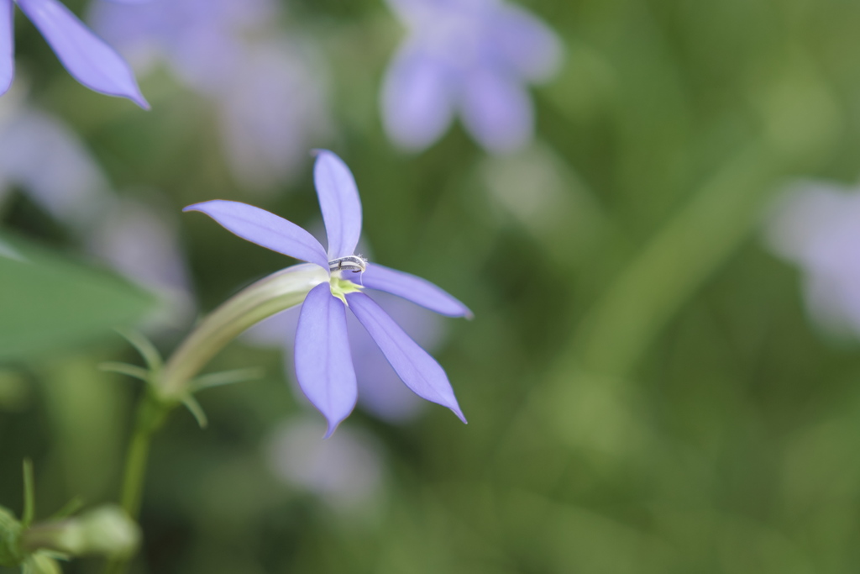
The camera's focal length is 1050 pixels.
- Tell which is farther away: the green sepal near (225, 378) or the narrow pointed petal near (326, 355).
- The green sepal.
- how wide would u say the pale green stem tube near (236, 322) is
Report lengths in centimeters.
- 0.4 centimeters.
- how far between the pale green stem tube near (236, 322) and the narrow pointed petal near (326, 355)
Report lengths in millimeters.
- 19 millimeters.
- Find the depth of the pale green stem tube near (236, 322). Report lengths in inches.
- 4.6 inches.
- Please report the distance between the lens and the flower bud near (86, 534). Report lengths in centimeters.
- 10.7 centimeters.
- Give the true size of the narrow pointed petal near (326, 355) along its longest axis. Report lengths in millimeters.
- 14 millimeters.
